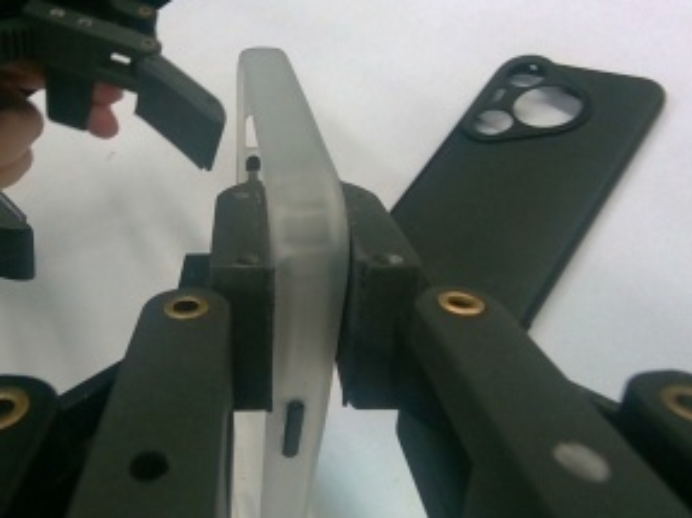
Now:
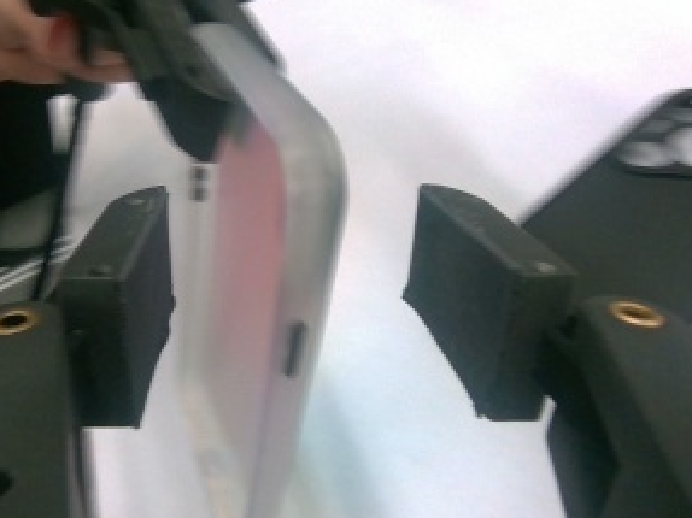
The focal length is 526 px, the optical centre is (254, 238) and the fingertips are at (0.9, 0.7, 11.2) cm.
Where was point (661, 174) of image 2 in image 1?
[506, 139]
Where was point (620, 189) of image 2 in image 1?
[474, 158]
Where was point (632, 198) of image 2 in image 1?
[486, 165]
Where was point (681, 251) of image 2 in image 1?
[533, 205]
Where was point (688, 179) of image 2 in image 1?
[528, 139]
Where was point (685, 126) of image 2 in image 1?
[519, 91]
